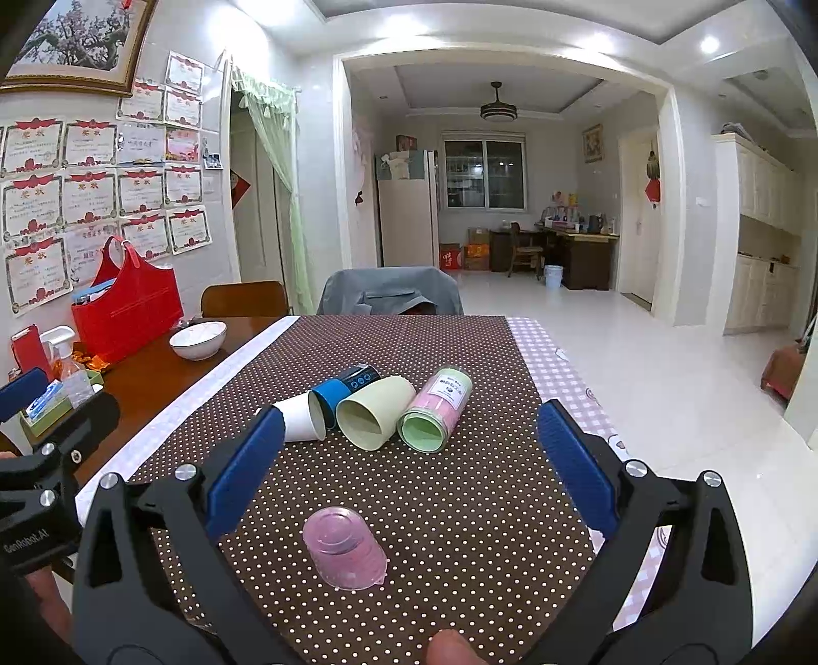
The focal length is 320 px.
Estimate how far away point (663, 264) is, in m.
2.39
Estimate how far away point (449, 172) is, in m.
4.74
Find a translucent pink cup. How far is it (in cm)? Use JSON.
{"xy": [347, 557], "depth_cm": 19.4}
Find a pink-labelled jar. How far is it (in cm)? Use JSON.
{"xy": [430, 419], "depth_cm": 36.5}
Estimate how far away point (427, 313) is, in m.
1.08
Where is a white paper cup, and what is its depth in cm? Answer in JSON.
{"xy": [302, 409], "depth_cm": 38.4}
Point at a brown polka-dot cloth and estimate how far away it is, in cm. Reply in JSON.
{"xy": [478, 527], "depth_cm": 27.0}
